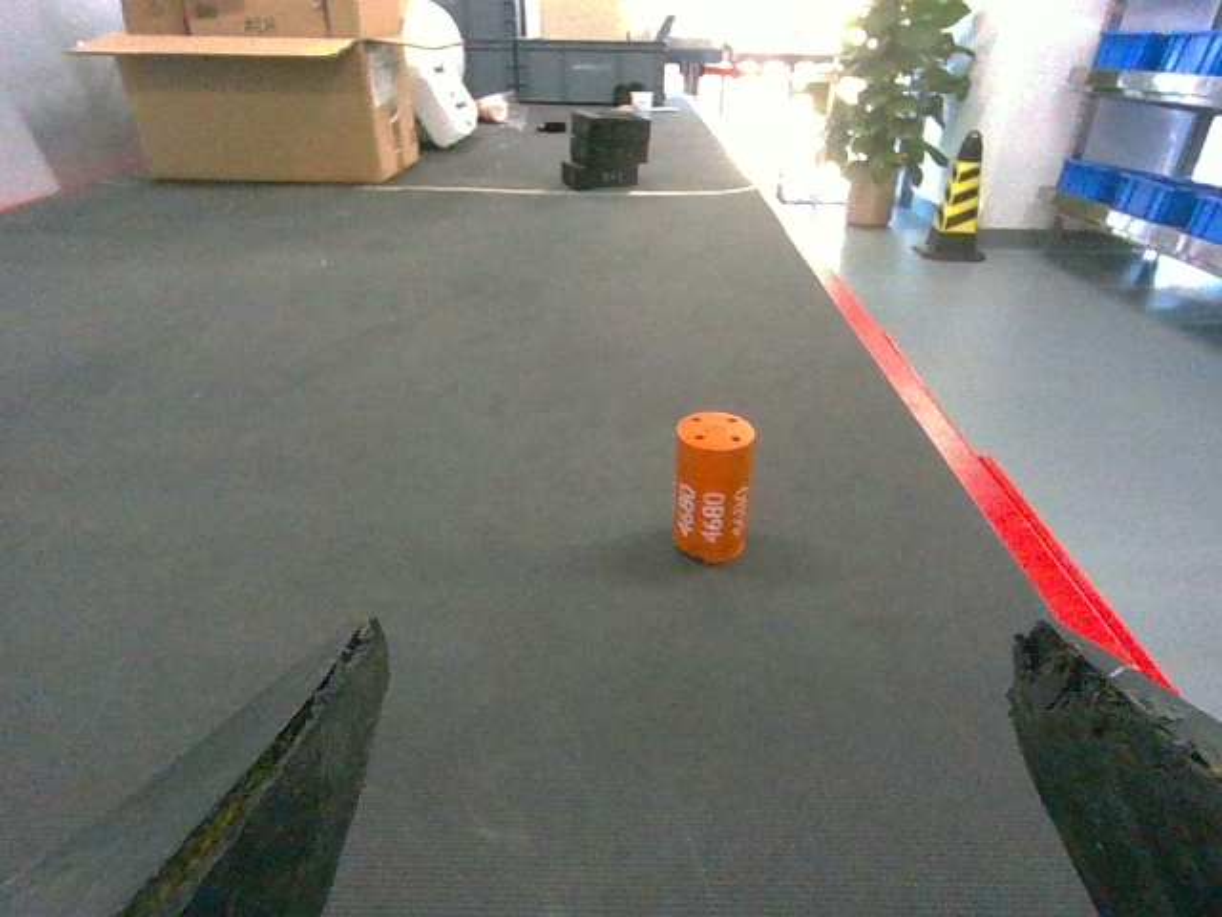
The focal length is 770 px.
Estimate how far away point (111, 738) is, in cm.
34.7
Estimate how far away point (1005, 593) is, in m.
0.446
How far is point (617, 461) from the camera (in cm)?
57.7
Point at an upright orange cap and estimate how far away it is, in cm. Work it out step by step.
Pixel: (716, 488)
Edges: (709, 564), (717, 411)
Size in the image = sqrt((717 - 709)^2 + (564 - 411)^2) = 153 px
True size ≈ 9.2 cm
Depth = focal length * true size / size in the image = 770 * 9.2 / 153 = 46.3 cm
